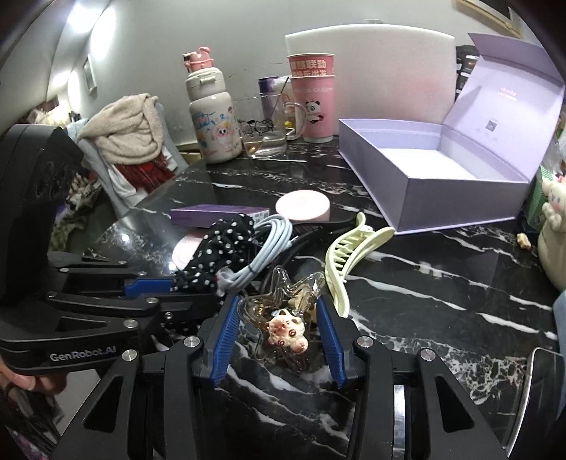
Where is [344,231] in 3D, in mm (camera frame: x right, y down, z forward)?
(56, -9, 183)

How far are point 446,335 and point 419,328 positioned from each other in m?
0.023

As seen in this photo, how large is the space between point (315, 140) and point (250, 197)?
214 millimetres

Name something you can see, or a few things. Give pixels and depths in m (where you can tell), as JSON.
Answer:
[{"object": "open lilac box", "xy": [442, 173]}, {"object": "chair", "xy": [104, 175], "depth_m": 0.631}, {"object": "pink cat charm", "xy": [287, 329], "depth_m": 0.099}]

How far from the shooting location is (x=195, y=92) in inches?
11.07

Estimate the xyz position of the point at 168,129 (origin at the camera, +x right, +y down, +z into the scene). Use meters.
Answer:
(-0.598, -0.610, 0.962)

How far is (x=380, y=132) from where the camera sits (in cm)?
31.1

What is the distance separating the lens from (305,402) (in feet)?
0.316

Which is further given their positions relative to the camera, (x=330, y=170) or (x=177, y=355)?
(x=330, y=170)

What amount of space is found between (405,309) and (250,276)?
0.108 metres

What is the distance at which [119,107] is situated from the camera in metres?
0.583

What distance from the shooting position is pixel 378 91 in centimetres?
30.5

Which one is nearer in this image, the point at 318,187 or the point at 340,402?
the point at 340,402

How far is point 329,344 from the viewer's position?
0.083 metres

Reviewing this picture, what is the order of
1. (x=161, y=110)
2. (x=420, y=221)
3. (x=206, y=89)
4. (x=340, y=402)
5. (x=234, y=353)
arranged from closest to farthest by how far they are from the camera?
(x=340, y=402) → (x=234, y=353) → (x=420, y=221) → (x=206, y=89) → (x=161, y=110)

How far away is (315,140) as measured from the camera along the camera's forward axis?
38.3 centimetres

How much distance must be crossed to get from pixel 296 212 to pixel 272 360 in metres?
0.121

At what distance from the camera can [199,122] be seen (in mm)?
314
